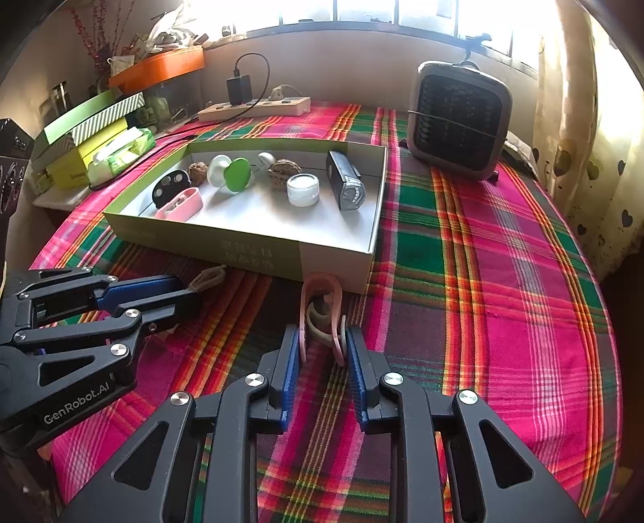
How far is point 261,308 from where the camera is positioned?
0.143 metres

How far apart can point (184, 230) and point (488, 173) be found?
0.987ft

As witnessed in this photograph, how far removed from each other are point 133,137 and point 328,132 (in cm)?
37.0

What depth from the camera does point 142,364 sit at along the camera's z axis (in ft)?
0.378

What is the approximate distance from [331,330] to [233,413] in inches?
2.46

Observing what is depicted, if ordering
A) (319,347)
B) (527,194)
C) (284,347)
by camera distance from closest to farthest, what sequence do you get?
(284,347) → (319,347) → (527,194)

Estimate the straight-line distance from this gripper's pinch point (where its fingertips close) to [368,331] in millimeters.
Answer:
25

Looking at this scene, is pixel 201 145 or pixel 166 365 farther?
pixel 201 145

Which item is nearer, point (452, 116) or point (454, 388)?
point (454, 388)

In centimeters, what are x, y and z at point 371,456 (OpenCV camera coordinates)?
(2.4, 8.7, 8.9)

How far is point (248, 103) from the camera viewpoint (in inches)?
16.64

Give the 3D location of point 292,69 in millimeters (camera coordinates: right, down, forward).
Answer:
(-68, -481, 453)

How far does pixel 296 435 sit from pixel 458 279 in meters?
0.139

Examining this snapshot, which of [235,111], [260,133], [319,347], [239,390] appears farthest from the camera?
[235,111]

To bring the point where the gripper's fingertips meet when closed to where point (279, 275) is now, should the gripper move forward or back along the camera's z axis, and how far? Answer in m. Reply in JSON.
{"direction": "forward", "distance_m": 0.023}

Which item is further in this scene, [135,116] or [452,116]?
[135,116]

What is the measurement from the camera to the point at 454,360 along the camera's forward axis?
0.383ft

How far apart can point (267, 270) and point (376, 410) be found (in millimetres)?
107

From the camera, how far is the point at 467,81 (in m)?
0.164

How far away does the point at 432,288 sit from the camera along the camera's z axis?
0.149m

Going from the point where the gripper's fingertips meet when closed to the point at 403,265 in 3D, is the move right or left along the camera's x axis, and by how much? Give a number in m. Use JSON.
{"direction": "right", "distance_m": 0.055}

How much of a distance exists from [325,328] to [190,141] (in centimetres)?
41.8

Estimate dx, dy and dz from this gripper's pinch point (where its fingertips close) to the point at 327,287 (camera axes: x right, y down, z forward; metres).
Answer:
(0.003, -0.026, 0.006)

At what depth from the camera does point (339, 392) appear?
111 millimetres

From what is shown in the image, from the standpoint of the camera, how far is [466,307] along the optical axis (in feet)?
0.452

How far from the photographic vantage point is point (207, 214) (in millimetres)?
201

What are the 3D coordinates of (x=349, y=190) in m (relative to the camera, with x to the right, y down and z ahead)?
(0.021, -0.060, 0.182)
